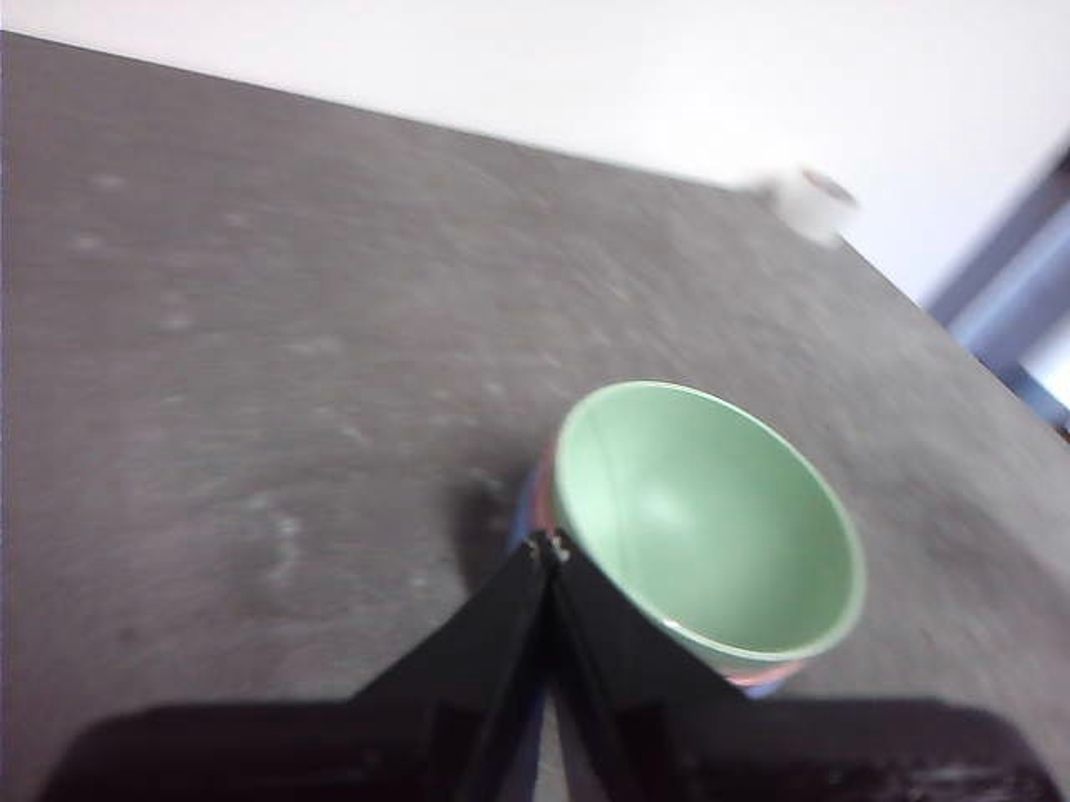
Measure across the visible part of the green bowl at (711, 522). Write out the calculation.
Actual size ≈ 14.8 cm
Edge pixels: (586, 398), (832, 644)
Apparent size = √((832 − 586)² + (644 − 398)²) = 348 px
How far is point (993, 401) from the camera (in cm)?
89.7
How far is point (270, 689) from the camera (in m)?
0.314
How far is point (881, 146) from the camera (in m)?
1.139
